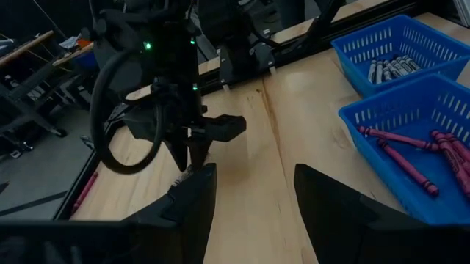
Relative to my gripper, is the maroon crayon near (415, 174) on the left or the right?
right

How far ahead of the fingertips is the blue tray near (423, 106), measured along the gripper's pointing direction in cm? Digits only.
17.8

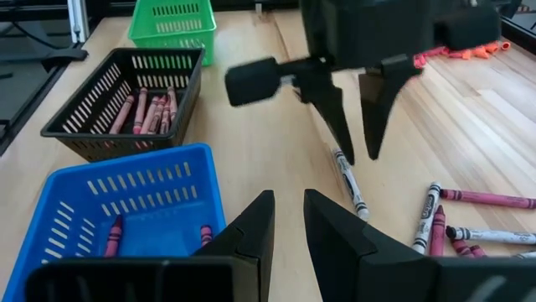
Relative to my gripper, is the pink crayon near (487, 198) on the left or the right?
right

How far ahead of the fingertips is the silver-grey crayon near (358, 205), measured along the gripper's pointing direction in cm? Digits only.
10.5

